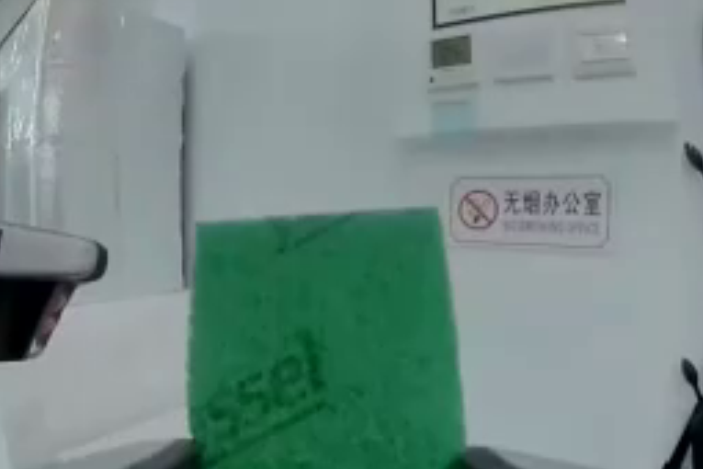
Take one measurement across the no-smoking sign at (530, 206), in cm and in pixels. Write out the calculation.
Physical size ~ 10.9 cm
Edges: (530, 177), (530, 246)
Size in the image = 246 - 177 = 69 px
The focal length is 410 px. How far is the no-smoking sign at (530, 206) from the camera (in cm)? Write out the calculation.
Depth = focal length * physical size / size in the image = 410 * 10.9 / 69 = 64.8 cm
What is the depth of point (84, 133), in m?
0.82
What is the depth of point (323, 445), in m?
0.09
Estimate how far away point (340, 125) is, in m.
0.81
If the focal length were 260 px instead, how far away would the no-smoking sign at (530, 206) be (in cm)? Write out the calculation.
Depth = focal length * physical size / size in the image = 260 * 10.9 / 69 = 41.1 cm
